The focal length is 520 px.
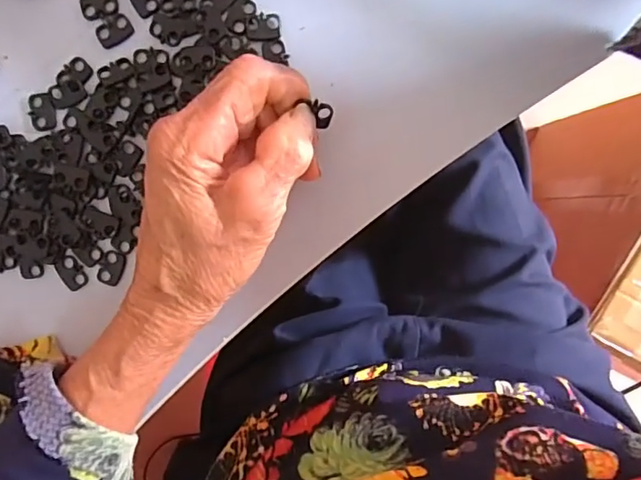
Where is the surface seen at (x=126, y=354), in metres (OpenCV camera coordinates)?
(-0.087, 0.052, 0.226)

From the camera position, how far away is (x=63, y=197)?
266 mm

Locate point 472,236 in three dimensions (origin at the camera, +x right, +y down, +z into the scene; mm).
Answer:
(118, -1, 420)

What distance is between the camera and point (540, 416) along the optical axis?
305mm

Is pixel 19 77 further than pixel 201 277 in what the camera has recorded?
Yes

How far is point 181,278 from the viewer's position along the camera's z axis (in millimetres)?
218

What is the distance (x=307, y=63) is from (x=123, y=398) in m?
0.189

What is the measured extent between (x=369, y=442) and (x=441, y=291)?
145 mm

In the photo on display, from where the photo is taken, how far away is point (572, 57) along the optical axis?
0.271 metres

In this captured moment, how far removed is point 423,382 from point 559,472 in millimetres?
97

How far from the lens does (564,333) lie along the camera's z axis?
0.418 m

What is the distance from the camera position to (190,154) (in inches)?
8.24

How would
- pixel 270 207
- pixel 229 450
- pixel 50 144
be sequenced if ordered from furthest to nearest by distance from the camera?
pixel 229 450 > pixel 50 144 > pixel 270 207

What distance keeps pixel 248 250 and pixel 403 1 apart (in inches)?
5.98

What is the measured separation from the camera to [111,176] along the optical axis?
0.270 metres

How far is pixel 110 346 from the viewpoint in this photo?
0.750ft

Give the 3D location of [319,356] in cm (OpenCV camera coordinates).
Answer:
(-0.2, 8.9, 38.7)

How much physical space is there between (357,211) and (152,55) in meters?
0.132

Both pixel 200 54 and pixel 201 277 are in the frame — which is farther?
pixel 200 54

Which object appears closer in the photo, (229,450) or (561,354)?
(229,450)

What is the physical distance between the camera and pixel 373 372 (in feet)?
1.247

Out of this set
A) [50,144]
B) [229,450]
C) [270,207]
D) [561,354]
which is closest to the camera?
[270,207]

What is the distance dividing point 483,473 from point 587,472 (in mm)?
52
